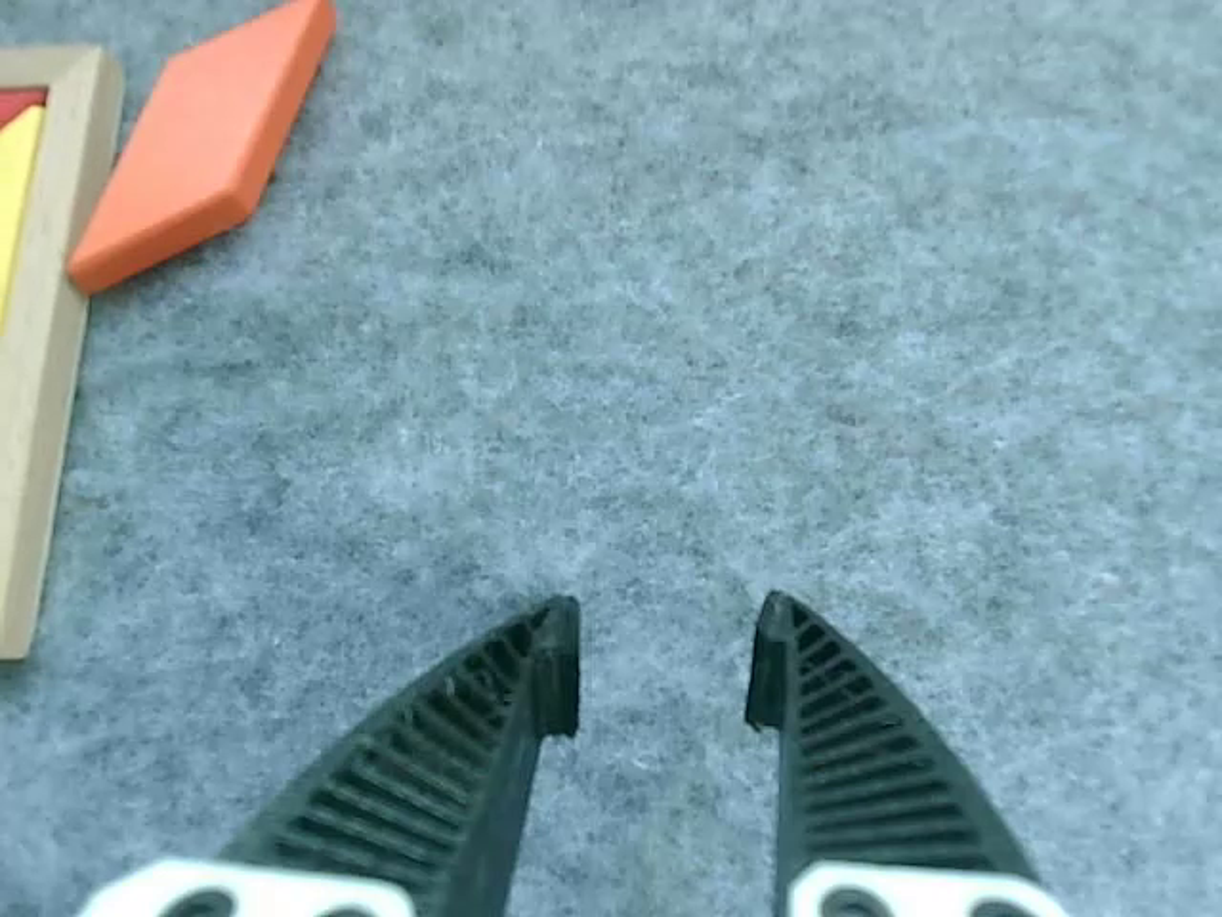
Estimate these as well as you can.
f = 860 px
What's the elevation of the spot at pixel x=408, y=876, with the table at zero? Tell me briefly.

Measured up from the table, the spot at pixel x=408, y=876 is at 62 millimetres.

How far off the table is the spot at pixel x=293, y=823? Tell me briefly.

Measured up from the table, the spot at pixel x=293, y=823 is at 59 millimetres.

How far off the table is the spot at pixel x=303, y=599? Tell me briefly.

Measured up from the table, the spot at pixel x=303, y=599 is at 0 millimetres.

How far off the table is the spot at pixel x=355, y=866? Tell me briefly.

The spot at pixel x=355, y=866 is 62 millimetres above the table.

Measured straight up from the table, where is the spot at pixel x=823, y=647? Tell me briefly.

The spot at pixel x=823, y=647 is 34 millimetres above the table.

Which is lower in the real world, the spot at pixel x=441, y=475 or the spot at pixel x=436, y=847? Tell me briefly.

The one that's lower is the spot at pixel x=441, y=475.

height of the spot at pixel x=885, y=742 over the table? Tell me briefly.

Relative to the table, the height of the spot at pixel x=885, y=742 is 49 millimetres.

